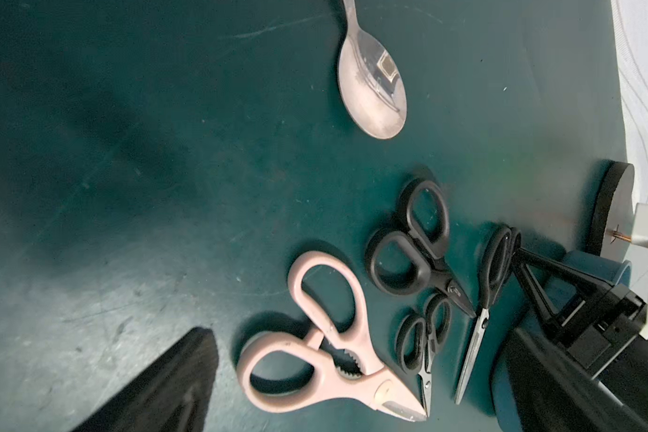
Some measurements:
TCP correction for the metal spoon at pixel (370, 92) (cm; count right and down as positive) ... 0.3, -5.1
fingers to the metal spoon at pixel (370, 92) forward along the gripper's axis (cm) ... 8.7
